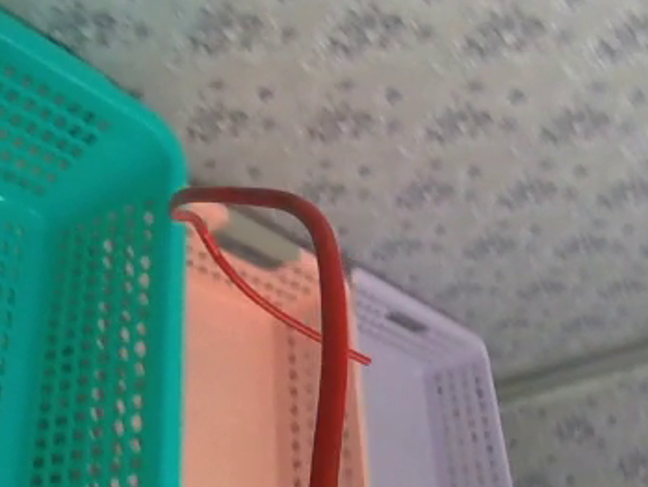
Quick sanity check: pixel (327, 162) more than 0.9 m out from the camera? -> No
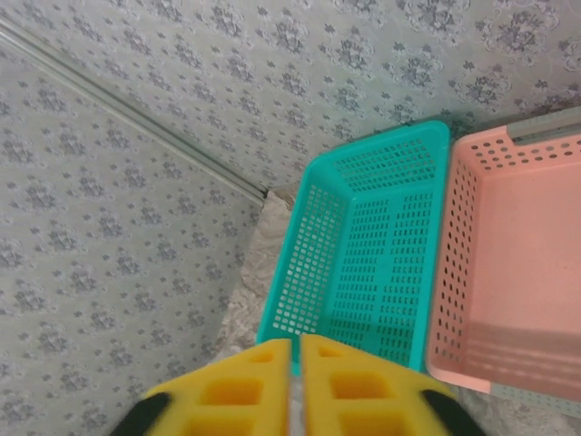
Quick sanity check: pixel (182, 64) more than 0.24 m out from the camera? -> Yes
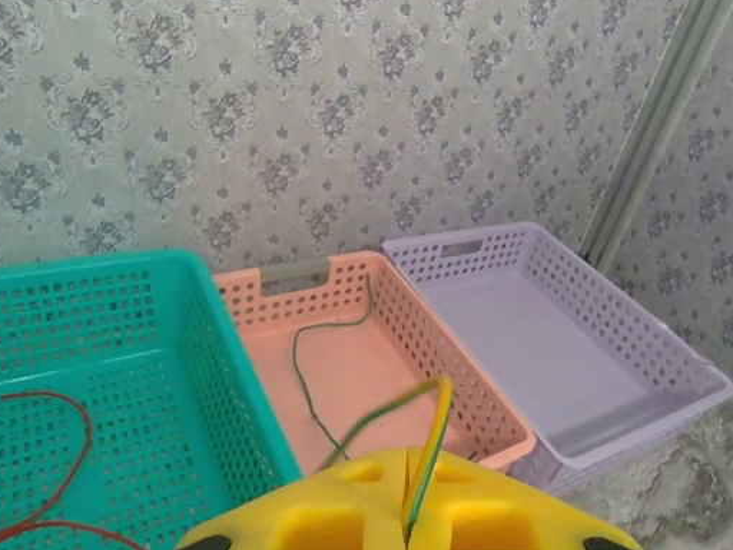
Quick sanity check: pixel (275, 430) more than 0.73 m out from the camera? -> No
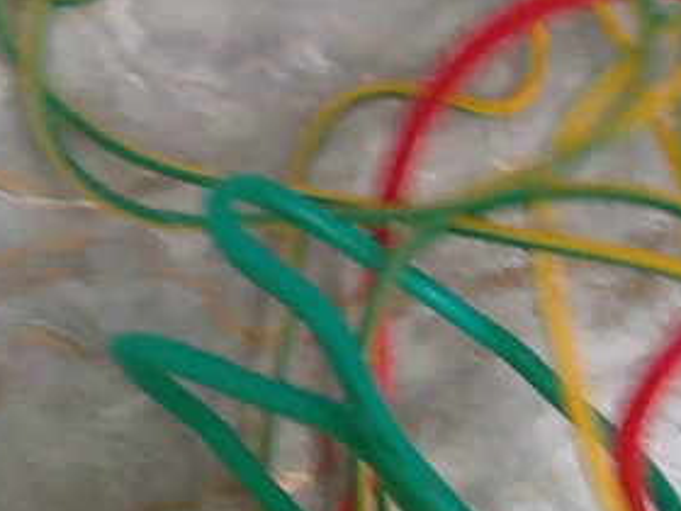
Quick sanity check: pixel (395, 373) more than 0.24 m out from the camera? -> No
